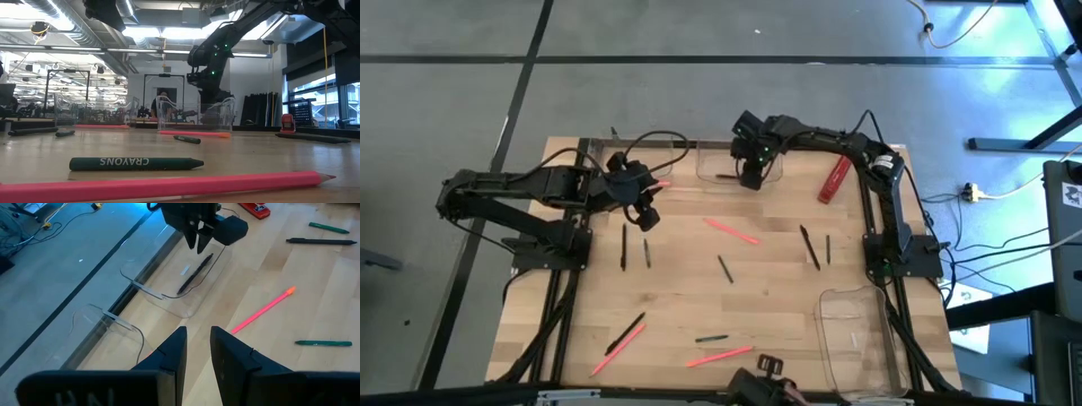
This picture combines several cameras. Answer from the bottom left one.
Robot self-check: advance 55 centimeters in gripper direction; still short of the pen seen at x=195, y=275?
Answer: nope
